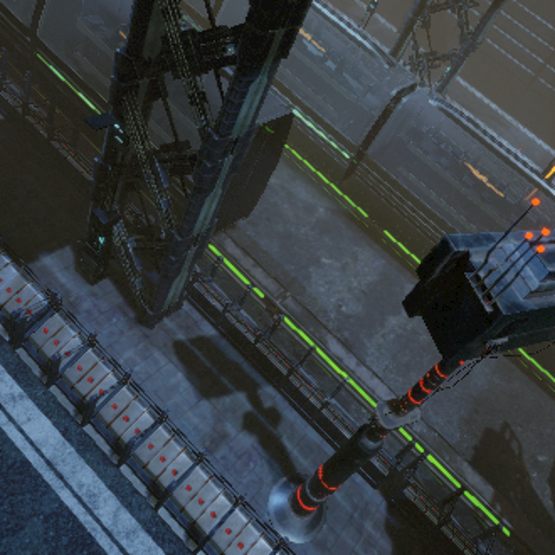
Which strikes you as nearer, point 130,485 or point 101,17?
point 130,485

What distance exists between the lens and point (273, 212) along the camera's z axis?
20825mm

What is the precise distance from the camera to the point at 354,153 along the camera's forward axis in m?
19.9

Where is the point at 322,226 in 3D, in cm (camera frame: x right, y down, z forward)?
(184, -211, 2130)

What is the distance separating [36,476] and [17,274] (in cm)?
451

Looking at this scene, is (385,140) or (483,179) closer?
(483,179)

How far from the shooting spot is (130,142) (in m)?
12.9

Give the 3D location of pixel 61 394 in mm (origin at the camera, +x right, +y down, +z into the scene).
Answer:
(-4639, 2426, 13597)

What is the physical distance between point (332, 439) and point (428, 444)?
339 centimetres

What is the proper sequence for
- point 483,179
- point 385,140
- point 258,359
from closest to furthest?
1. point 258,359
2. point 483,179
3. point 385,140

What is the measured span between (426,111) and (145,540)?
1734 cm

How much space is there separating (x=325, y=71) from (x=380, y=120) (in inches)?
120

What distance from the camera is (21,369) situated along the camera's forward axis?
13.7 metres

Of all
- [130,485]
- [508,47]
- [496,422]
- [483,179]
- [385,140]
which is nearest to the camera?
[130,485]

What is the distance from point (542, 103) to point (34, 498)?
3126 cm

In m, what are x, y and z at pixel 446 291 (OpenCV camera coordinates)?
(2.18, 0.17, 6.77)

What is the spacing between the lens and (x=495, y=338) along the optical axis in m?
6.60

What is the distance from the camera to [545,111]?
3024 centimetres

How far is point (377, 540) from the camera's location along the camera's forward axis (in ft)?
45.6

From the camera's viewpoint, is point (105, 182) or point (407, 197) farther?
point (407, 197)

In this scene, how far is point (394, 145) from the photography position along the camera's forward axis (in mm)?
21454

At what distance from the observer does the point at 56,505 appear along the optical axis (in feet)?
40.8

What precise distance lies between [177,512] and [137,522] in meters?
0.78
